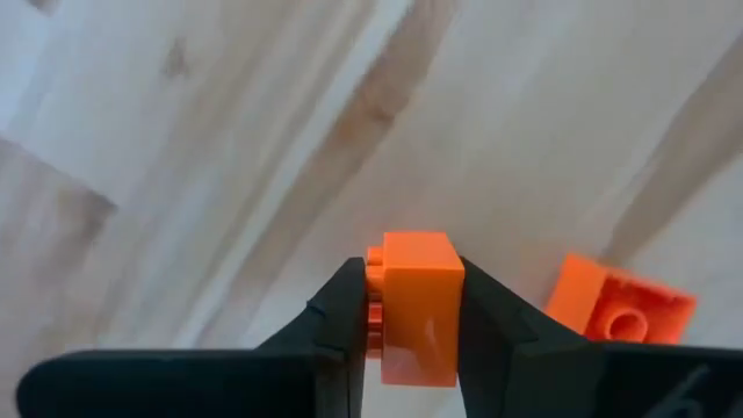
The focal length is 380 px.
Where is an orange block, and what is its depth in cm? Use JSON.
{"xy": [415, 304], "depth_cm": 8.7}
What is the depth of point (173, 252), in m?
0.125
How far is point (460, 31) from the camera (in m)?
0.119
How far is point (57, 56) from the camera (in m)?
0.113
